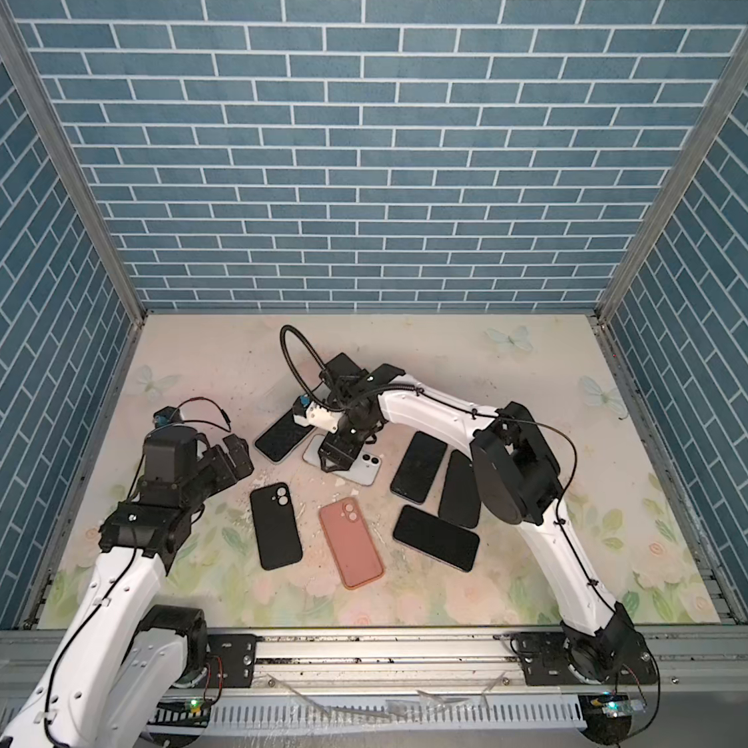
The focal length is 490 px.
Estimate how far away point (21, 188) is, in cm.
84.6
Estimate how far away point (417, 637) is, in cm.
79.0
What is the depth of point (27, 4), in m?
0.763
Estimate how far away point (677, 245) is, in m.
1.012
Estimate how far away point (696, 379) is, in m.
0.951
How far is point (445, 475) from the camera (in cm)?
95.2
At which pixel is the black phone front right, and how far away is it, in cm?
(452, 544), 87.0 cm
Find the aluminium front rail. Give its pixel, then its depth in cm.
(14, 663), 76.2 cm
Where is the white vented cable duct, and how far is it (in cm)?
(220, 713), 71.4 cm
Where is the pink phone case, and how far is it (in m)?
(359, 563), 0.850 m
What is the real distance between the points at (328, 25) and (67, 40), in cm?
42.8
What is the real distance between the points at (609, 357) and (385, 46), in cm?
85.7
